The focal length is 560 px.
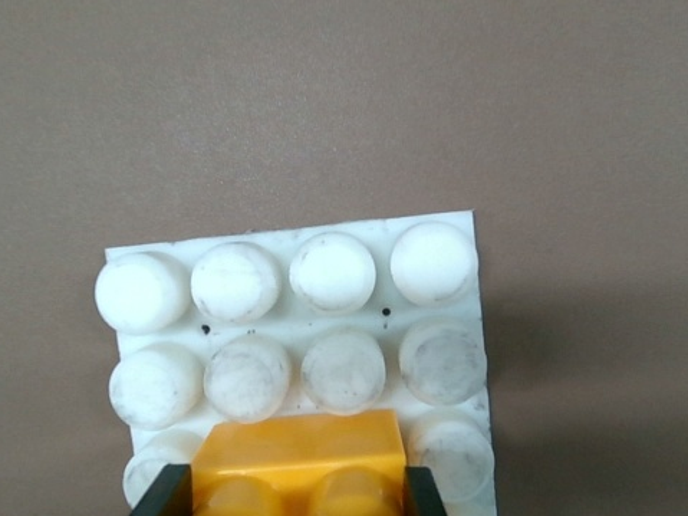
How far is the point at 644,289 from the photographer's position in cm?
19.1

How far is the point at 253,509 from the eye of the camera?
139 millimetres

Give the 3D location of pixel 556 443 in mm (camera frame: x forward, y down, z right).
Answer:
(195, 66, 75)

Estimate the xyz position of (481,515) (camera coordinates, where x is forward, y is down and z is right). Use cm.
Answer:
(19.1, 9.0, 4.8)

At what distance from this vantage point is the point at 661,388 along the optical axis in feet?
0.631

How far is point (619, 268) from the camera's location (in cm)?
19.1

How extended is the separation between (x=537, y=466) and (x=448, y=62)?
0.144 metres

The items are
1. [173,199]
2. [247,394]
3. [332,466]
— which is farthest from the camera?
[173,199]

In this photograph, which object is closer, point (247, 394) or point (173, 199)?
point (247, 394)

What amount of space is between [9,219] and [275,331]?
0.105 meters

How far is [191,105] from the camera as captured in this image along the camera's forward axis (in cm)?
19.4

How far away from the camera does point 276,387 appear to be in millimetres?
177

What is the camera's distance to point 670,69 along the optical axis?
0.187 m

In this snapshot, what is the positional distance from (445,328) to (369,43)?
0.322ft

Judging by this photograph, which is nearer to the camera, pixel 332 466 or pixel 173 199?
pixel 332 466

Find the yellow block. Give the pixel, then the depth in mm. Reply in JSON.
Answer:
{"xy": [295, 513], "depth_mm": 149}

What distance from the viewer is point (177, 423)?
188 millimetres

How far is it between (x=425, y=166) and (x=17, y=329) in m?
0.159
